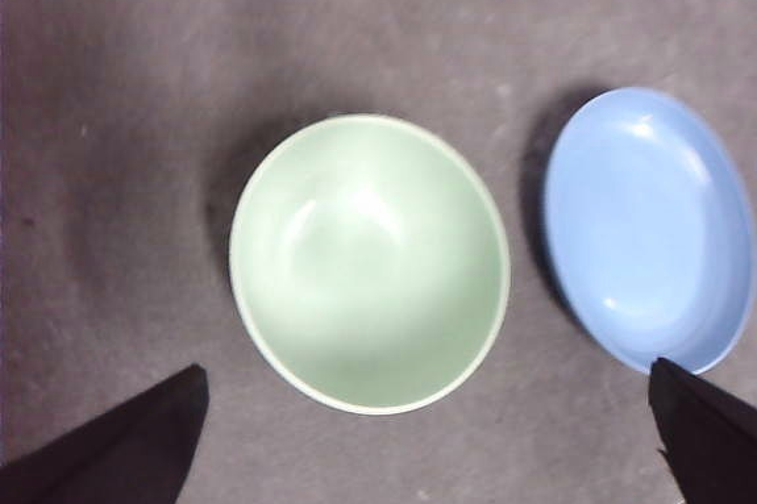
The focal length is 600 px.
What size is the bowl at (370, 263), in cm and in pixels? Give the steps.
Actual size ~ 13.6 cm
Edge pixels: (369, 115), (369, 413)
Apparent size = 413 - 115 = 298 px
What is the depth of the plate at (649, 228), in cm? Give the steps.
Actual size ~ 19.2 cm
Edge pixels: (649, 90), (649, 367)
Apparent size = 367 - 90 = 277 px
Depth = focal length * actual size / apparent size = 600 * 19.2 / 277 = 41.6 cm
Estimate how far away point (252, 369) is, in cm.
29.2
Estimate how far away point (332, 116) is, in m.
0.335
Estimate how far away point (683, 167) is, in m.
0.456
